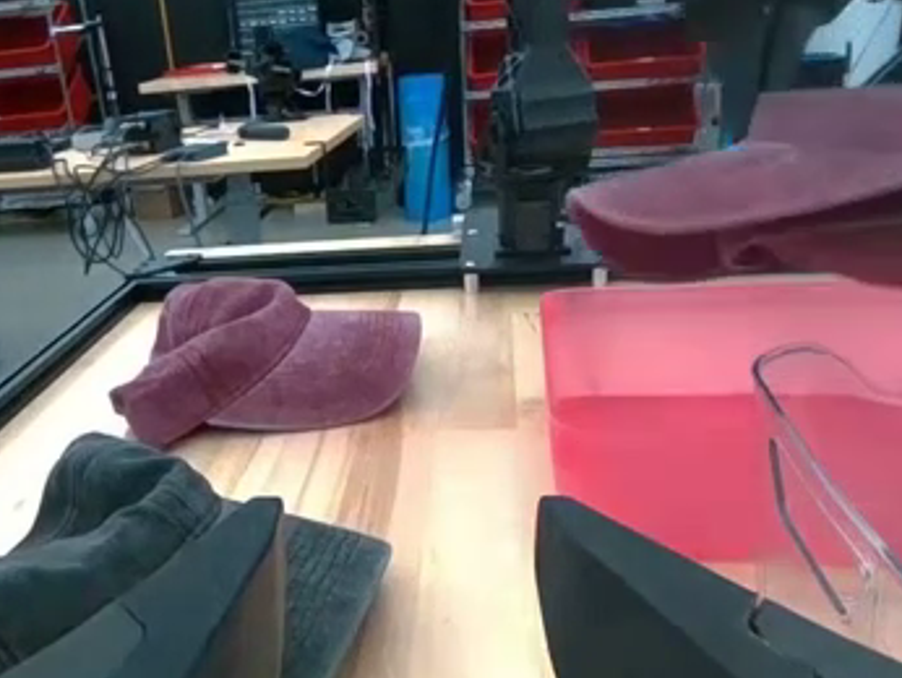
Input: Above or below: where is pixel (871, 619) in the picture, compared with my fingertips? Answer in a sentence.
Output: Pixel (871, 619) appears below the fingertips in the picture.
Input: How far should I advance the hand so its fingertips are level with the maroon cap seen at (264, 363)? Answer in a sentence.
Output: The forward distance from the fingertips along the gripper's axis to the maroon cap seen at (264, 363) is 40.8 cm.
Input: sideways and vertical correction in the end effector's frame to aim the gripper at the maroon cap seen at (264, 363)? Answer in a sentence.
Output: The in-plane displacement from the gripper axis to the maroon cap seen at (264, 363) amounts to 5.8 cm to the left and 10.8 cm down.
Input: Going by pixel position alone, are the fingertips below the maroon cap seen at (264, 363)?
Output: Yes.
